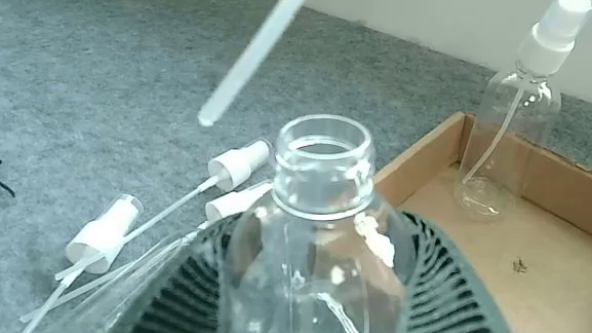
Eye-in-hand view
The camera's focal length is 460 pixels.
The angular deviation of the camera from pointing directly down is 47 degrees.
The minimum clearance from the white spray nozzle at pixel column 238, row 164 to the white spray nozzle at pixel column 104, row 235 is 4.3 cm.
